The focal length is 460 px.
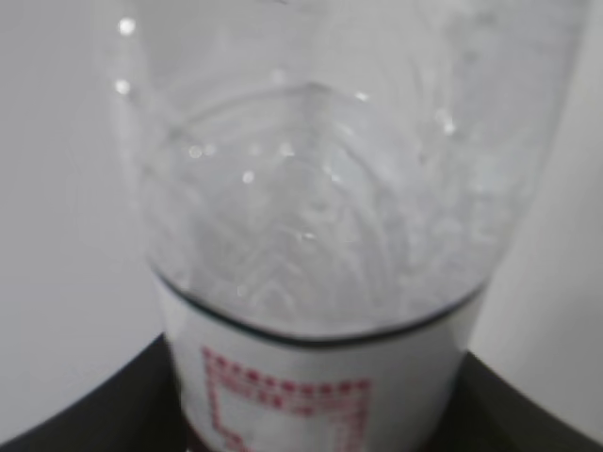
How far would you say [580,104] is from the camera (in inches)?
8.70

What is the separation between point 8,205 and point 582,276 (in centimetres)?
33.7

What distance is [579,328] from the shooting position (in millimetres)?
208

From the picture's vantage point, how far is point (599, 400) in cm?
19.3

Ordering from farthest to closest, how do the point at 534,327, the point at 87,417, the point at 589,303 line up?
1. the point at 534,327
2. the point at 589,303
3. the point at 87,417

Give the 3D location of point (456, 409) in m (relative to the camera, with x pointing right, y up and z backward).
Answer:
(0.028, -0.036, -0.085)

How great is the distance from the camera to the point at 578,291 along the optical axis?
0.211 m

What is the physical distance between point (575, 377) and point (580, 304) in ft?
0.105

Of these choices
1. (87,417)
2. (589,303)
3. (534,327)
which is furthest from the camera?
(534,327)

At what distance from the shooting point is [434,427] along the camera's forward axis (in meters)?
0.093

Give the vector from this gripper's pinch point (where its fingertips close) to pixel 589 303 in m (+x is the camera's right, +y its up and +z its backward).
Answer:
(0.124, -0.009, -0.084)

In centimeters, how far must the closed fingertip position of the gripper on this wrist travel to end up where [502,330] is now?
17.6

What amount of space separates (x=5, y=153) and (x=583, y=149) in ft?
1.133

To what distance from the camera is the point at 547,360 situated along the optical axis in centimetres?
22.3

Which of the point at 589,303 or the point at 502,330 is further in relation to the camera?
the point at 502,330

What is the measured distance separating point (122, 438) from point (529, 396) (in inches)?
8.73

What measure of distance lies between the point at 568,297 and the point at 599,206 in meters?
0.044

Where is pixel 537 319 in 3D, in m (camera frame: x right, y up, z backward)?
(0.117, -0.054, -0.232)

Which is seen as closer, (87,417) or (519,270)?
(87,417)

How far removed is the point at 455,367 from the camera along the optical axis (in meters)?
0.091

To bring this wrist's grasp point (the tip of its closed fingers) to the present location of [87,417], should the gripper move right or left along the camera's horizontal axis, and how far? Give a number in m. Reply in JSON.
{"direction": "left", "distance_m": 0.036}

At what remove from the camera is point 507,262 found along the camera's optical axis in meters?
0.257

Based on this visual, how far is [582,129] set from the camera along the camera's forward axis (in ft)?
0.717

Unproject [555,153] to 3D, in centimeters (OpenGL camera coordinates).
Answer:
(12.5, 2.9, -23.1)

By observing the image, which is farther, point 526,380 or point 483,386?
point 526,380

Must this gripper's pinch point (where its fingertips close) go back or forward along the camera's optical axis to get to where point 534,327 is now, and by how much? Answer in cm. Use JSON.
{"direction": "forward", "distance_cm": 11.3}
